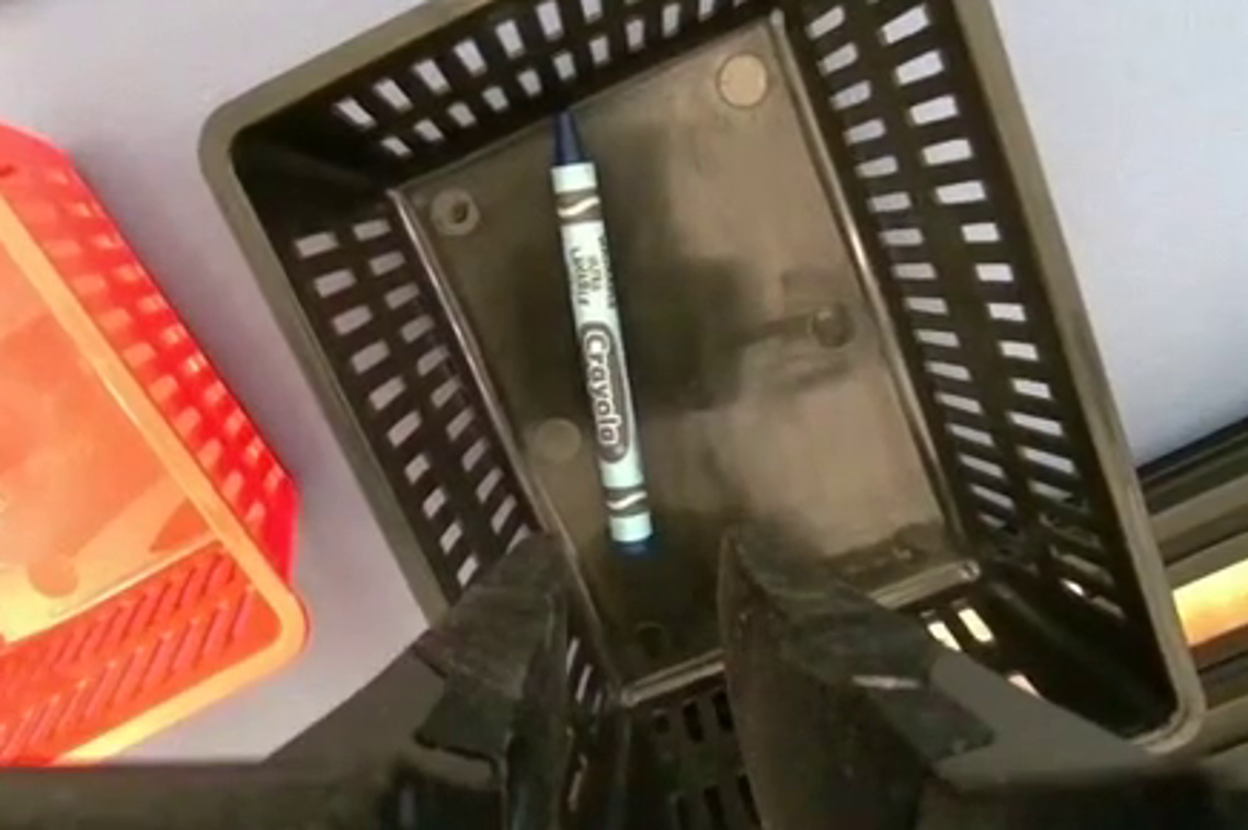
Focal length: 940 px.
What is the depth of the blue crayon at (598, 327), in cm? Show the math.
Actual span ≈ 8.6 cm
Edges: (563, 119), (635, 548)
Span in pixels = √((635 - 563)² + (548 - 119)²) = 435 px
Depth = focal length × actual span / span in pixels = 940 × 8.6 / 435 = 18.6 cm
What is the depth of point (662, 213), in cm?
18.6
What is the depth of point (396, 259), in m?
0.18
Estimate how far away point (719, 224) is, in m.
0.19
